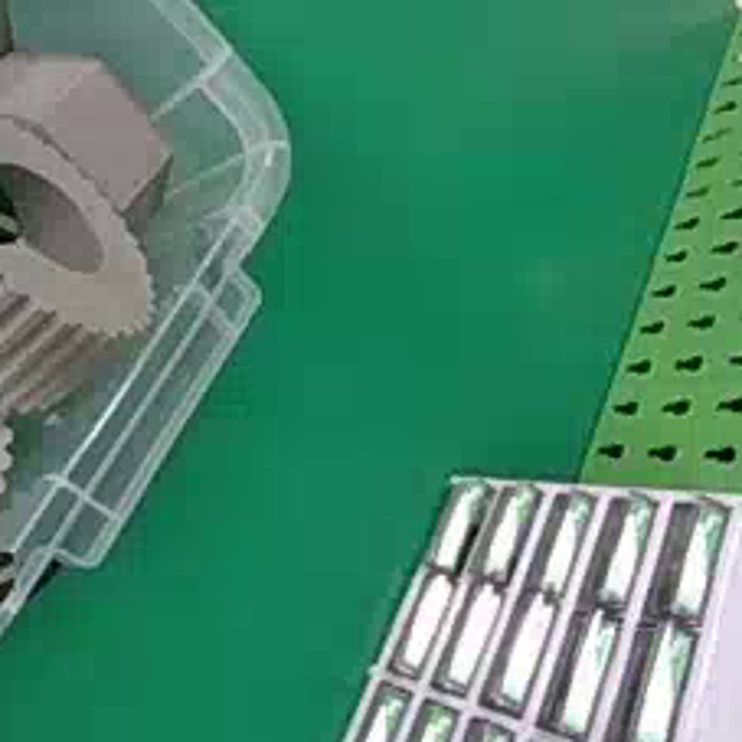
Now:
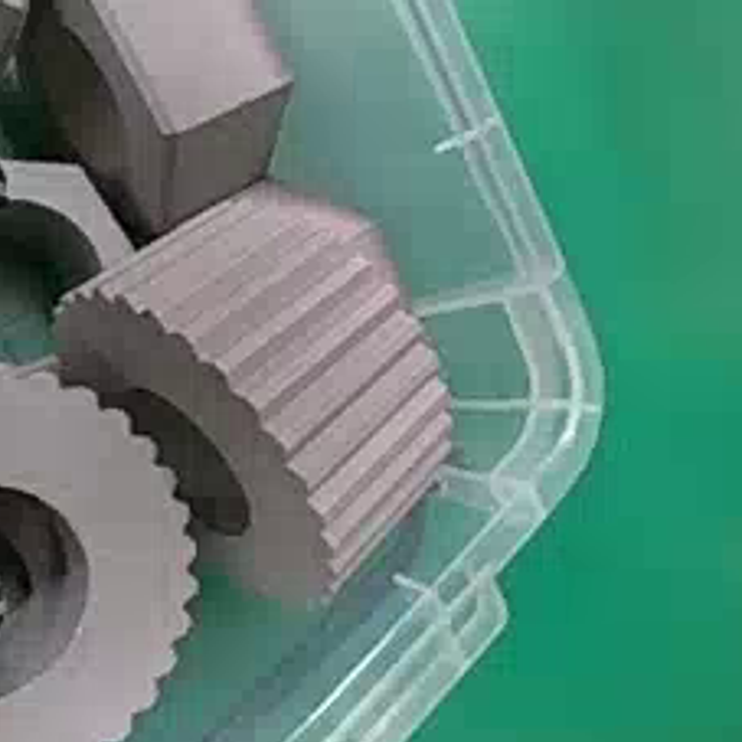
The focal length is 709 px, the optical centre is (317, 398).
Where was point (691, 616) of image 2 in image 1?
[491, 316]
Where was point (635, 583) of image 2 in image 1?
[437, 301]
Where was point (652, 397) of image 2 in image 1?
[414, 151]
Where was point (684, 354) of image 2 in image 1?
[434, 109]
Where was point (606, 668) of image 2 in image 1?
[429, 369]
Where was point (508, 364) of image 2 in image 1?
[223, 132]
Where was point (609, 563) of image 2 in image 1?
[411, 290]
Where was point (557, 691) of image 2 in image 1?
[393, 393]
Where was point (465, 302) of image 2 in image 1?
[181, 96]
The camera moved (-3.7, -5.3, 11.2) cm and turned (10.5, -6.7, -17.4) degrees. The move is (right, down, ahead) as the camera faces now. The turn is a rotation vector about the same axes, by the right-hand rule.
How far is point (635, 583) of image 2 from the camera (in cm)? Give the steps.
Match in image 1: (437, 301)
Lens distortion: small
With the camera's turn undone = (437, 301) rotated by (-10.5, 6.7, 17.4) degrees = (527, 483)
Shift in x = 527 − 635 = -108 px
Pixels from centre = 527 − 317 = 210 px
Depth = (focal length × move right − pixels from centre × move ahead) ÷ shift = (709 × (-3.7) − 210 × 11.2) ÷ (-108) = (-2623.3 − 2352) ÷ (-108) = -4975.3 ÷ (-108) = 46.1 cm
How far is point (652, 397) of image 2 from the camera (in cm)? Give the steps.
Match in image 1: (414, 151)
Lens distortion: small
With the camera's turn undone = (414, 151) rotated by (-10.5, 6.7, 17.4) degrees = (543, 334)
Shift in x = 543 − 652 = -109 px
Pixels from centre = 543 − 317 = 226 px
Depth = (focal length × move right − pixels from centre × move ahead) ÷ shift = (709 × (-3.7) − 226 × 11.2) ÷ (-109) = (-2623.3 − 2531.2) ÷ (-109) = -5154.5 ÷ (-109) = 47.3 cm
